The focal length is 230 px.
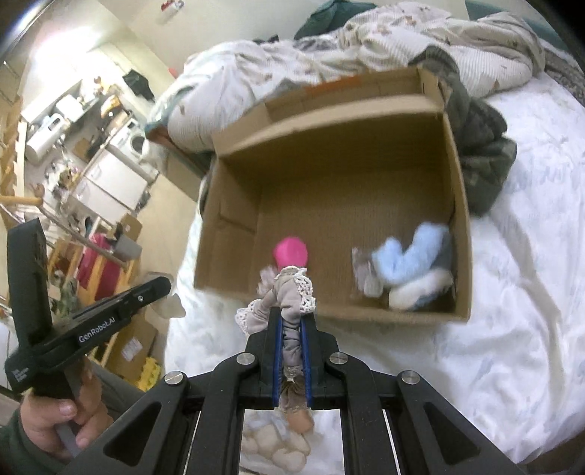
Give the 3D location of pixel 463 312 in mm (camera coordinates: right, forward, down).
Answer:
(126, 127, 52)

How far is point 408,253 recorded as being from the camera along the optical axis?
0.18 m

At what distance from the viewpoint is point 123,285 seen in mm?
1192

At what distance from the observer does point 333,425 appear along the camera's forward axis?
18.2 centimetres

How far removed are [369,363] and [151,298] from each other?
22.5cm

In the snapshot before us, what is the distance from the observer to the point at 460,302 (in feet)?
0.47

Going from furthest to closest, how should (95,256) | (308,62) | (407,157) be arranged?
1. (95,256)
2. (308,62)
3. (407,157)

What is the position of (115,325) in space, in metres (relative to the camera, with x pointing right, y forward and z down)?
(-0.115, 0.108, 0.054)

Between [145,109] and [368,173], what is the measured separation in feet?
11.20

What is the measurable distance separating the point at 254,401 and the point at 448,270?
0.20 m

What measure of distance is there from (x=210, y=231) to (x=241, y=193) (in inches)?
3.22

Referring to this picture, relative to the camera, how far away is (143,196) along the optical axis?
2.32m

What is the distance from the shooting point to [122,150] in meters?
2.08

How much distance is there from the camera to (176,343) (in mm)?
336

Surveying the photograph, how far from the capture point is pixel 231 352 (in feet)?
0.94

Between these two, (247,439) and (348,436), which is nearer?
(348,436)

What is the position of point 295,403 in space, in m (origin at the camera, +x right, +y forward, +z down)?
(0.002, 0.105, 0.092)

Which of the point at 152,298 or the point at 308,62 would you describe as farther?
the point at 308,62

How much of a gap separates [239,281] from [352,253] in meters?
0.16

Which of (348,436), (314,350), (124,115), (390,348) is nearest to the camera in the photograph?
(348,436)

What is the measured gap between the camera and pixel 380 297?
0.23 metres

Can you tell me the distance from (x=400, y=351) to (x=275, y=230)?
235 millimetres

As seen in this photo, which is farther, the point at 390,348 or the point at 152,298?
the point at 390,348
